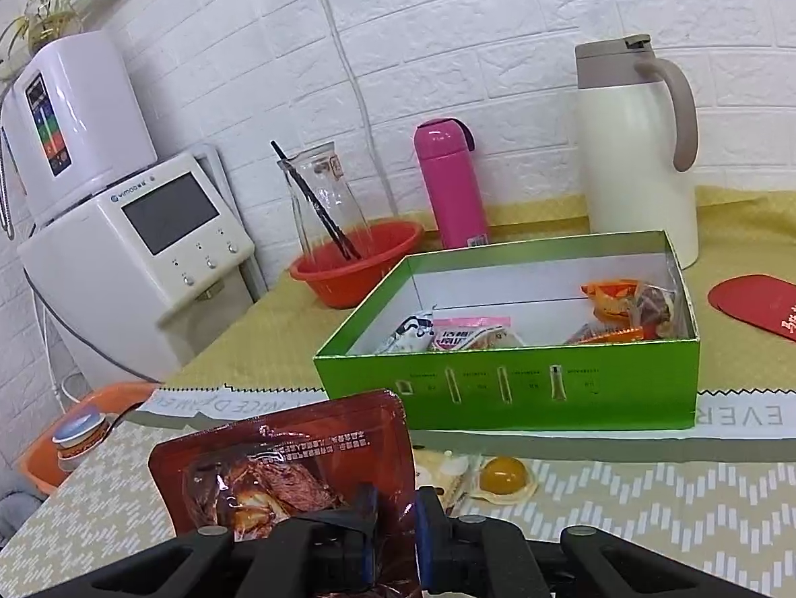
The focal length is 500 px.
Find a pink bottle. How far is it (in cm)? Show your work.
Position in the image: (452, 183)
Opposite edges: (425, 187), (477, 178)
Size in the image = √((477 − 425)² + (187 − 178)²) = 53 px
True size ≈ 6.4 cm
Distance from the camera = focal length × true size ÷ size in the image = 500 × 6.4 ÷ 53 = 60.4 cm
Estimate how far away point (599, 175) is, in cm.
48.0
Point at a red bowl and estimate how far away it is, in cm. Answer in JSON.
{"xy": [361, 268], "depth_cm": 58.7}
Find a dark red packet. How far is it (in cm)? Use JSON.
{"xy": [286, 466], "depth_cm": 15.2}
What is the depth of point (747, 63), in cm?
40.0
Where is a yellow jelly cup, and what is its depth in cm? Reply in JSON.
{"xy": [505, 473], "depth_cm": 30.3}
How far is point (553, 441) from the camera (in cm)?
33.3
